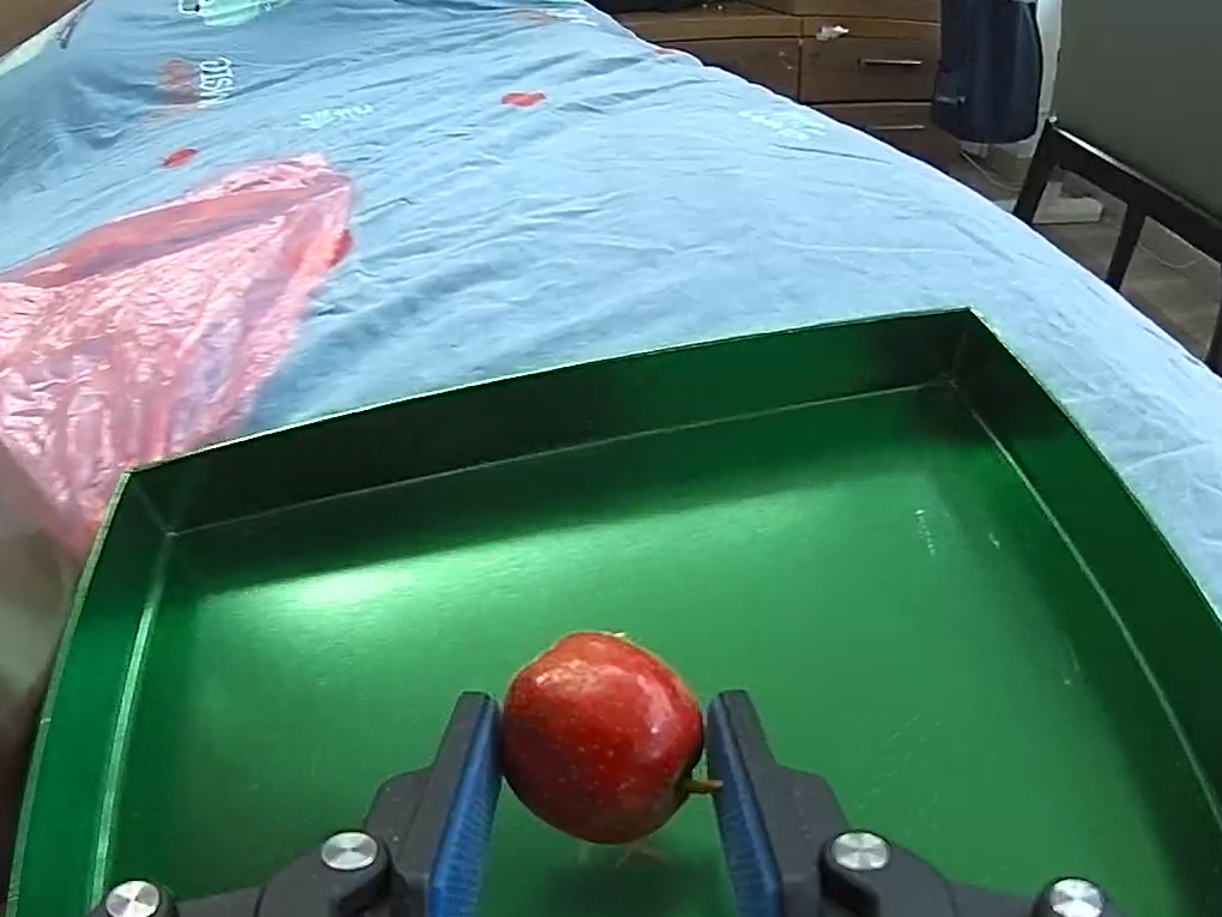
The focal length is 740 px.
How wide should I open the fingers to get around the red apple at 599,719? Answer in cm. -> 3.3 cm
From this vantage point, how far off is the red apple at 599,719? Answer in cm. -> 10.7 cm
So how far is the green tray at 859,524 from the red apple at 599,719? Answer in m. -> 0.129 m
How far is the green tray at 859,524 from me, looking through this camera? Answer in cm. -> 20.7 cm
